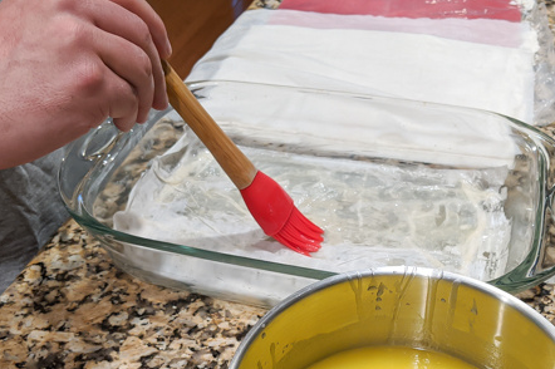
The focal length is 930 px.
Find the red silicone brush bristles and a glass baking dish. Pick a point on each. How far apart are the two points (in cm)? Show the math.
Red silicone brush bristles: pixel (280, 216), depth ≈ 62.7 cm
Glass baking dish: pixel (338, 187), depth ≈ 69.2 cm
Difference in the image plane ≈ 4.5 cm
Depth difference = 69.2 - 62.7 = 6.5 cm
Total distance = √(difference in the image plane² + depth difference²) = √(4.5² + 6.5²) = 7.9 cm
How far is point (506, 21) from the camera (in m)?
0.84
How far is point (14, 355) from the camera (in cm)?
55.3
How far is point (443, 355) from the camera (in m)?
0.51
